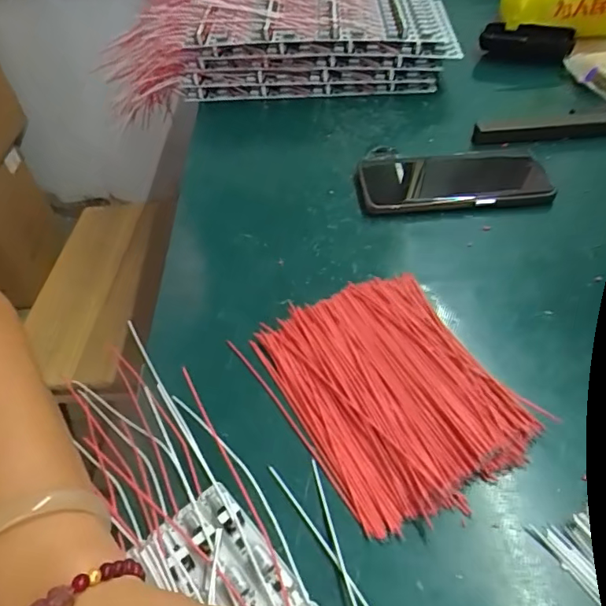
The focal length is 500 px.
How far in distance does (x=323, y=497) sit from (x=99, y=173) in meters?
1.487

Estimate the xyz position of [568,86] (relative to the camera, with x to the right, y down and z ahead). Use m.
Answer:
(0.295, -0.241, 0.561)

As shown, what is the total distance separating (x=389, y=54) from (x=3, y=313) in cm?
46.3

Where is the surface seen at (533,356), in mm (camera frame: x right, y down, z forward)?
(149, 35, 325)

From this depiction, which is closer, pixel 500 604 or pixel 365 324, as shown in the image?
pixel 500 604

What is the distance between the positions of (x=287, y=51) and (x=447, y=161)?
0.241m

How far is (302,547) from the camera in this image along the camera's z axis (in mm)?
252

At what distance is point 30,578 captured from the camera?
193 millimetres

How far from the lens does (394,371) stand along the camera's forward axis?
307mm

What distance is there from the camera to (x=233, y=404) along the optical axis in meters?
0.313

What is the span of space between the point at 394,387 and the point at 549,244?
20.2 centimetres

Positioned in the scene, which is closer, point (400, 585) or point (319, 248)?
point (400, 585)

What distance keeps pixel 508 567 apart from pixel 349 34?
0.517 m

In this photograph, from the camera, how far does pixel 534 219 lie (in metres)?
0.423

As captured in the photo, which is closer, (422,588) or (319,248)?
(422,588)

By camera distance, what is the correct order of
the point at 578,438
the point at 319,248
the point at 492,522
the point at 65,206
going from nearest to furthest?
the point at 492,522, the point at 578,438, the point at 319,248, the point at 65,206

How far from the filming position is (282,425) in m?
0.299

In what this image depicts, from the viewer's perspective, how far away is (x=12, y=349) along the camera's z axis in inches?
11.03

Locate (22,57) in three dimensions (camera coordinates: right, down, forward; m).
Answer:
(-0.722, -0.631, 1.298)

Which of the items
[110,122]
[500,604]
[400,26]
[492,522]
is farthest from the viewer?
[110,122]

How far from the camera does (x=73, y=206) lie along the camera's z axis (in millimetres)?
1602

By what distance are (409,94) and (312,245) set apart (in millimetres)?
273

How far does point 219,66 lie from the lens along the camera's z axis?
0.582 m
